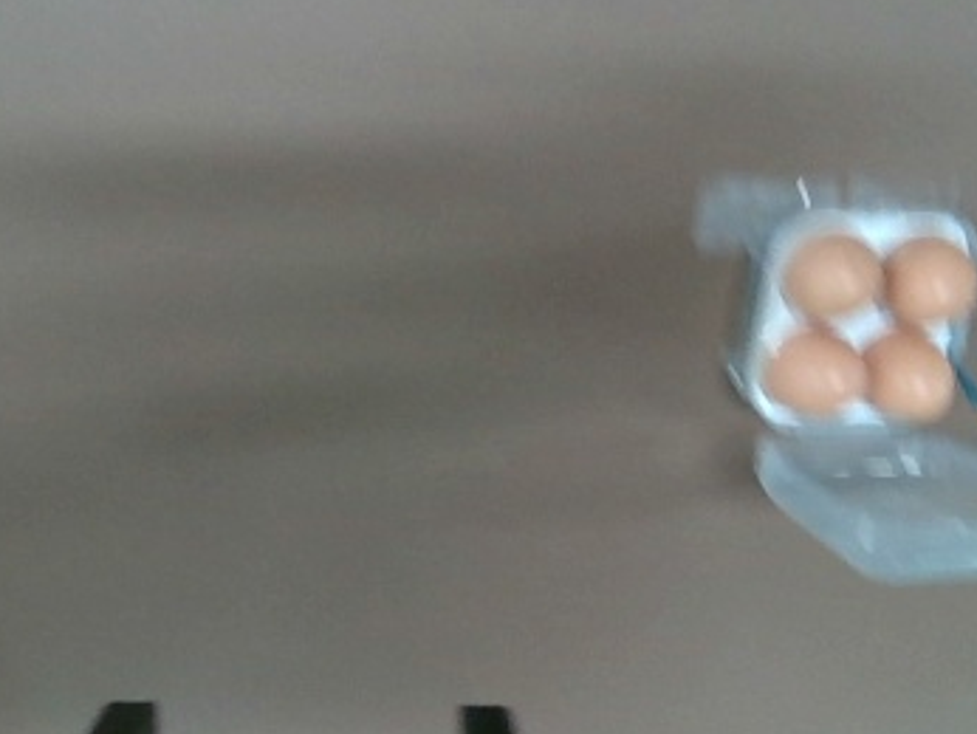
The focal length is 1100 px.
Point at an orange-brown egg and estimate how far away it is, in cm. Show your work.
Location: (910, 368)
Opposite edges: (909, 328), (909, 419)
Apparent span = 419 - 328 = 91 px
Actual span: about 4.1 cm
Distance from the camera = focal length * actual span / apparent span = 1100 * 4.1 / 91 = 49.6 cm
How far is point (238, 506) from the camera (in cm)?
51.3
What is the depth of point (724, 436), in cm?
54.8
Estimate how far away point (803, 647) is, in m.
0.605
